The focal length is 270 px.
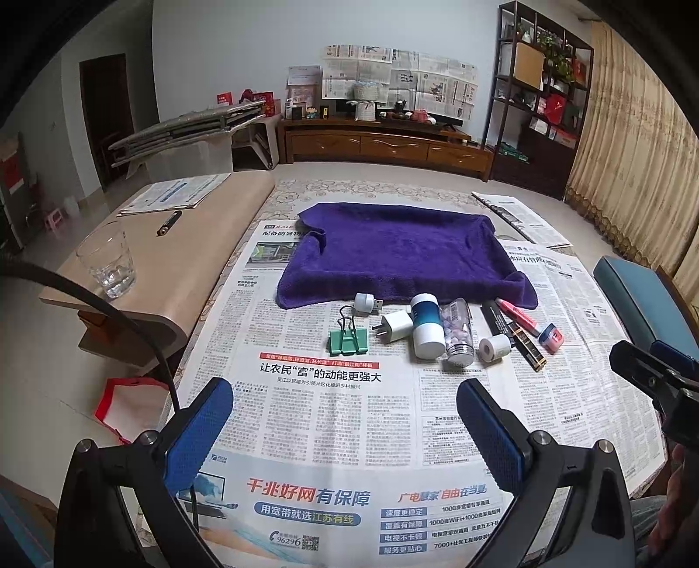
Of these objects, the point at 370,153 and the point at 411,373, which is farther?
the point at 370,153

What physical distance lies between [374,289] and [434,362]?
11.9 centimetres

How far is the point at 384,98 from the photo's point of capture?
170.0cm

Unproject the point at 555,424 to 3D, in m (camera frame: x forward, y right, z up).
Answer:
(0.226, 0.255, -0.146)

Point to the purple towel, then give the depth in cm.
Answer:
(402,258), 41.8 cm

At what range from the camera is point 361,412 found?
0.825 feet

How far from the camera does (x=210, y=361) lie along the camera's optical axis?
282mm

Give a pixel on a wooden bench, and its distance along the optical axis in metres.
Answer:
[144,262], 0.336 metres

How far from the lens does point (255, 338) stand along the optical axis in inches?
12.16

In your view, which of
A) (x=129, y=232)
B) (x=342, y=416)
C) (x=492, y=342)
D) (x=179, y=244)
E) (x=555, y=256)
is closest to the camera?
(x=342, y=416)

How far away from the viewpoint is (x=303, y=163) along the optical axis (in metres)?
2.015

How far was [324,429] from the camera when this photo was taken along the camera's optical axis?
0.782 ft

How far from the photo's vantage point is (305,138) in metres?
1.864

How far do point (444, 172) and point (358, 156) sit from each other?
768mm

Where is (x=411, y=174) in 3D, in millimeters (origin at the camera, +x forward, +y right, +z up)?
(1902, 526, 1026)

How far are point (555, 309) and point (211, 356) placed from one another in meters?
0.526

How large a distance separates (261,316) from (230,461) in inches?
7.21

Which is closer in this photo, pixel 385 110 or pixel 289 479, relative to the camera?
pixel 289 479

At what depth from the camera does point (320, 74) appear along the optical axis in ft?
5.678

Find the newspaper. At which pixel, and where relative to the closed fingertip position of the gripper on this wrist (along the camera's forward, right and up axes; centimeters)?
(315,420), offset (11.4, -2.9, -7.9)
